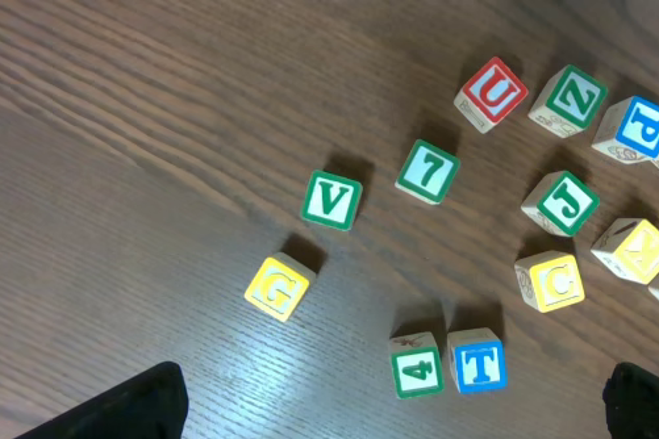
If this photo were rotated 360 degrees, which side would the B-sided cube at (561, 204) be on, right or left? right
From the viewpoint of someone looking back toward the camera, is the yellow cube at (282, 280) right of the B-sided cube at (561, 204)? yes
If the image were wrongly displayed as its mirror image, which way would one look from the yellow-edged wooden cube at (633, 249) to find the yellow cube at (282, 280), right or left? right
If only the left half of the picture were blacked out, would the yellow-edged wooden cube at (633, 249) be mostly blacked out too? no
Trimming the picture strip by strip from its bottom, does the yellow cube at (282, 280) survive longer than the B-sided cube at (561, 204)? no
